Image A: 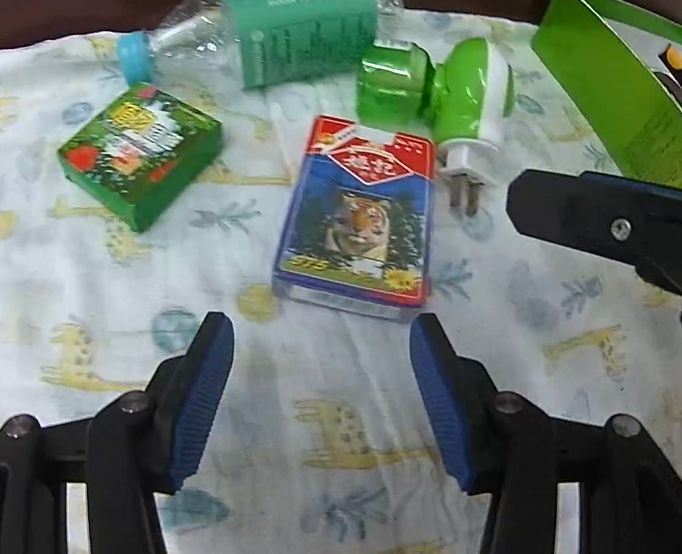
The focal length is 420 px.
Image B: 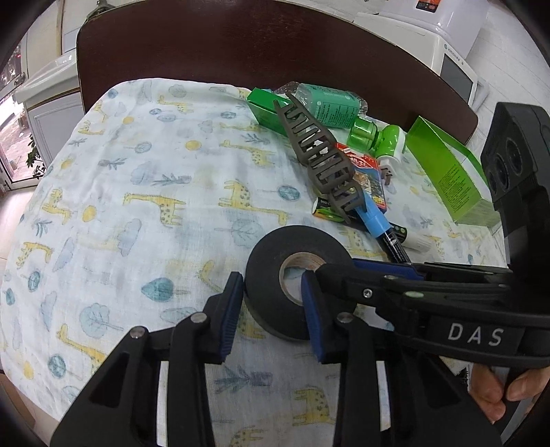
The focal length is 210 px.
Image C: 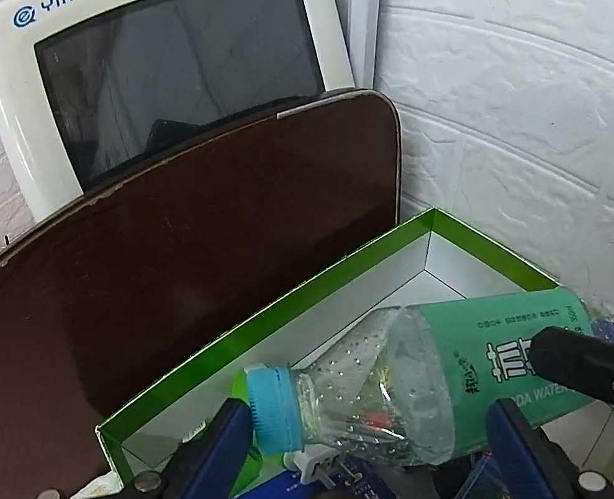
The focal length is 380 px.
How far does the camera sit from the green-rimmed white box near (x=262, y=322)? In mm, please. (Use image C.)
Approximately 214 mm.
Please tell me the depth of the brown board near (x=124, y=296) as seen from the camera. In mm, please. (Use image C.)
About 164 mm.
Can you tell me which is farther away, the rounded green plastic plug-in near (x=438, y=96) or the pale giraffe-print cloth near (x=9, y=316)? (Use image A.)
Farther: the rounded green plastic plug-in
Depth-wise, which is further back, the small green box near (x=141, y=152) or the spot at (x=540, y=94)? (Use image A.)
The spot at (x=540, y=94) is further away.
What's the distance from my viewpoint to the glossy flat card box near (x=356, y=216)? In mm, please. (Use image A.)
160 mm.
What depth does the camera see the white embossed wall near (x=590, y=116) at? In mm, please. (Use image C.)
About 151 mm.
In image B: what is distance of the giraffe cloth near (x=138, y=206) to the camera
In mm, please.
Roughly 139 mm.
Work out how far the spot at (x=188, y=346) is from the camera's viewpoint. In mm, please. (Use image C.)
The spot at (x=188, y=346) sits about 202 mm away.
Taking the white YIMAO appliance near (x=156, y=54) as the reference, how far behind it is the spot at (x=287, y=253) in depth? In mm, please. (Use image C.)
The spot at (x=287, y=253) is 54 mm farther back.
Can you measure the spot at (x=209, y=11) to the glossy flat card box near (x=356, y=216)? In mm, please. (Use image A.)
Around 123 mm, point to point.
